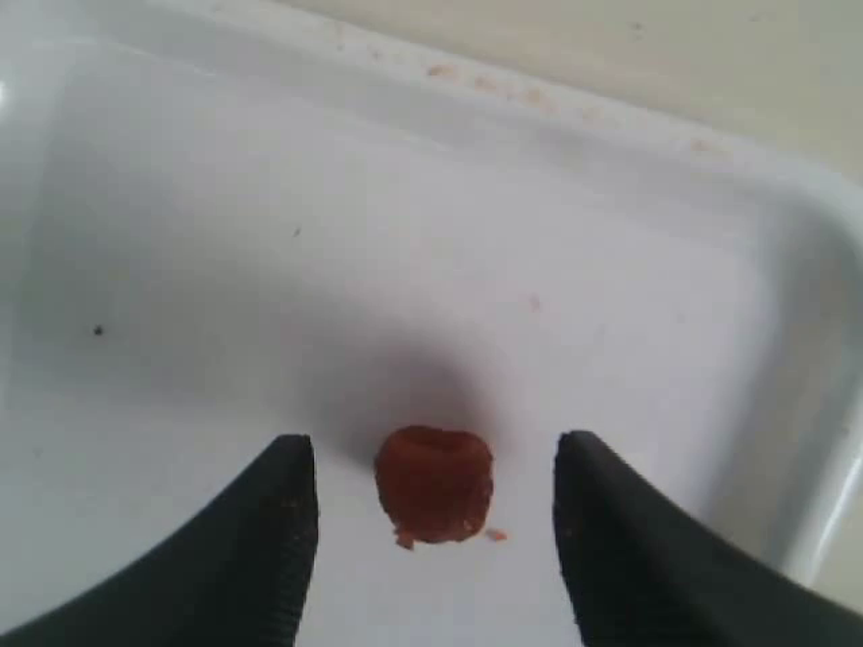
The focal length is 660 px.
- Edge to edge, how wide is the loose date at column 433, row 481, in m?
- 0.02 m
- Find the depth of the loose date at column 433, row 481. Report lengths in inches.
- 5 in
